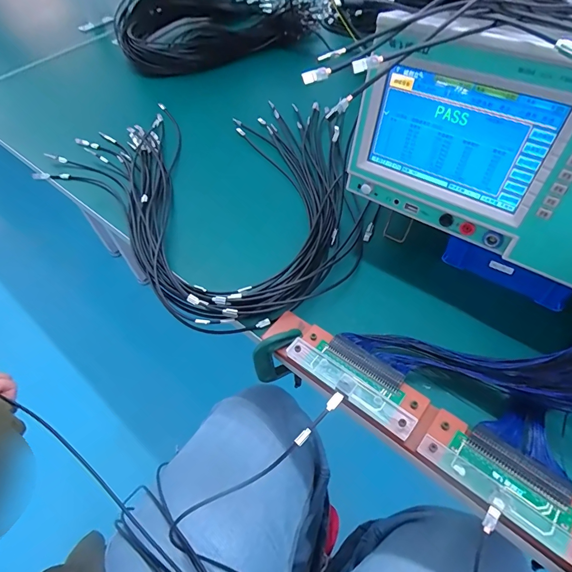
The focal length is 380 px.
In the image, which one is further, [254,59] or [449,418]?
[254,59]

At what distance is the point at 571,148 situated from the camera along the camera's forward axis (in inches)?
11.52

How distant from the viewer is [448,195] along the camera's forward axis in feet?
1.237

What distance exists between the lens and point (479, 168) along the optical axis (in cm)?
34.7

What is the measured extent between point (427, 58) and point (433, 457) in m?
0.346

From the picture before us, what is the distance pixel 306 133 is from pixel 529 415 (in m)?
0.529

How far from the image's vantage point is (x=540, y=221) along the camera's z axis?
32.9 centimetres

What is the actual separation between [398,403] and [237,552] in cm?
24.9

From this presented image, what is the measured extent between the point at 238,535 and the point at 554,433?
0.338 m

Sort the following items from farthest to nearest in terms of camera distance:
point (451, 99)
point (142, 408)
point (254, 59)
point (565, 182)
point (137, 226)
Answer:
point (142, 408) → point (254, 59) → point (137, 226) → point (451, 99) → point (565, 182)

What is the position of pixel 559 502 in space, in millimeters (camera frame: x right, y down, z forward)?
(219, 173, 303)

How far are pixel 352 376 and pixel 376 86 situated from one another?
281 mm

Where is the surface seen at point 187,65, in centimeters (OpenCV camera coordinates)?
(-21.3, -47.6, 81.7)

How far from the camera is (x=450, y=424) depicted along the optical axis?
0.343 m

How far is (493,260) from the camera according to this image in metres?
0.438

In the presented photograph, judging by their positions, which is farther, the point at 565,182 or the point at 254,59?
the point at 254,59

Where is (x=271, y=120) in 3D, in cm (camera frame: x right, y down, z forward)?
(-2.7, -30.1, 69.1)

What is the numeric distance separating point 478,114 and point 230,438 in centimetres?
44.1

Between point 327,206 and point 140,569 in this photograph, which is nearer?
point 140,569

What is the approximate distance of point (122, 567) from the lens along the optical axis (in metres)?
0.419

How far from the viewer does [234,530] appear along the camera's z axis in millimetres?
426

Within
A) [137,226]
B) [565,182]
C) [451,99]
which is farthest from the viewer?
[137,226]

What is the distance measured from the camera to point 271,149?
64.5cm
